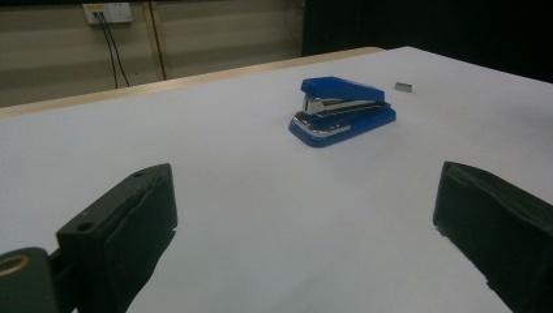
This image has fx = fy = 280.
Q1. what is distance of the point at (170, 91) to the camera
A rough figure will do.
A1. I'd say 40 centimetres.

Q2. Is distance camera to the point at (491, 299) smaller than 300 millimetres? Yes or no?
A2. yes

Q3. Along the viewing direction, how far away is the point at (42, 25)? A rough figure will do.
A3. Its depth is about 106 centimetres.

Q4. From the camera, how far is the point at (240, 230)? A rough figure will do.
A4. It's about 21 centimetres away.

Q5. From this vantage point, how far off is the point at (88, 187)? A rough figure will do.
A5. Its depth is about 24 centimetres.

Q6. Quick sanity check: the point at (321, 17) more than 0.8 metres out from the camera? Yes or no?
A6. yes

